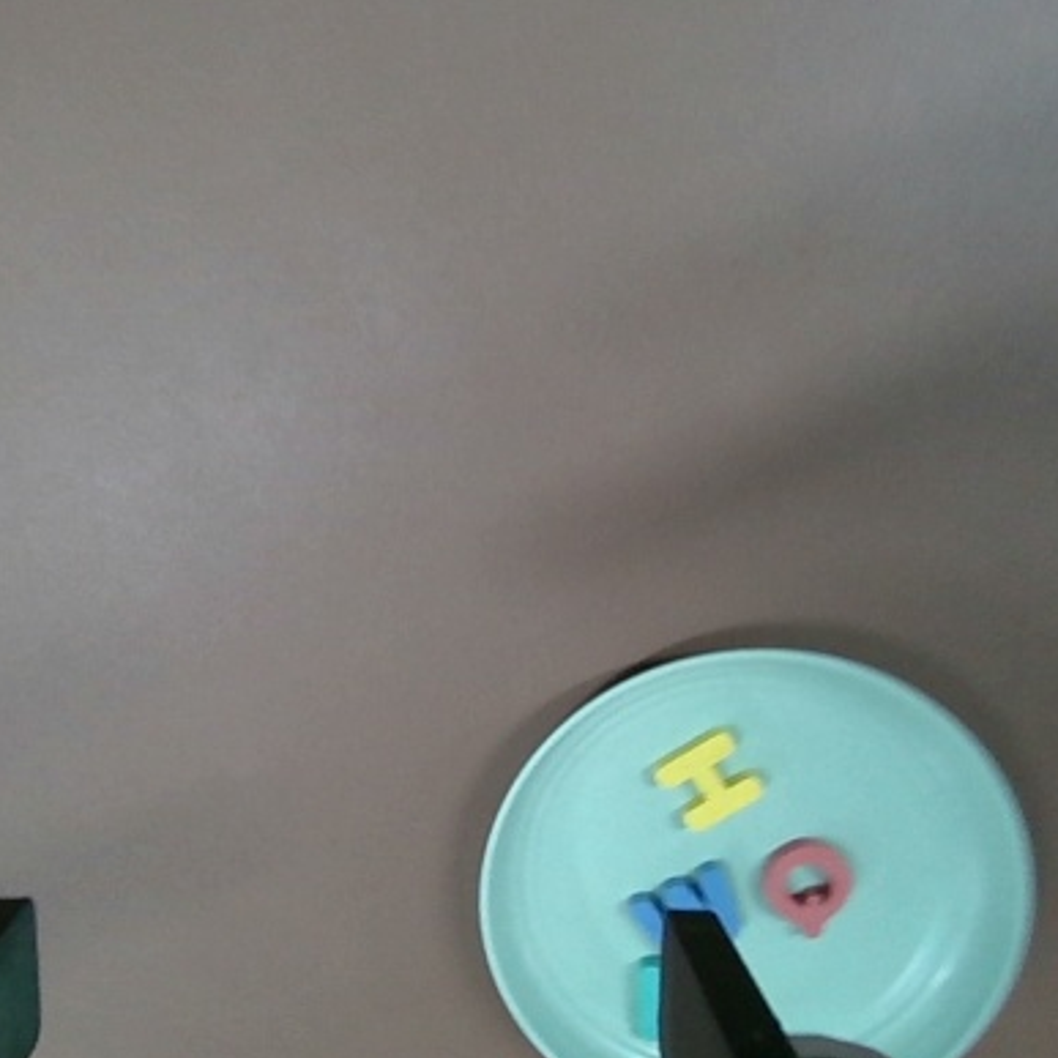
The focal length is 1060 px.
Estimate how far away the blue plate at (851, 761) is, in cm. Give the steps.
Real size ≈ 20.2 cm
Edges: (481, 927), (1025, 832)
Size in pixels = sqrt((1025 - 481)^2 + (927 - 832)^2) = 552 px
Distance from the camera = focal length * real size / size in pixels = 1060 * 20.2 / 552 = 38.8 cm
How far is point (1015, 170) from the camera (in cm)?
36.1
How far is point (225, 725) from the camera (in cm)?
42.6
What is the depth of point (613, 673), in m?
0.408
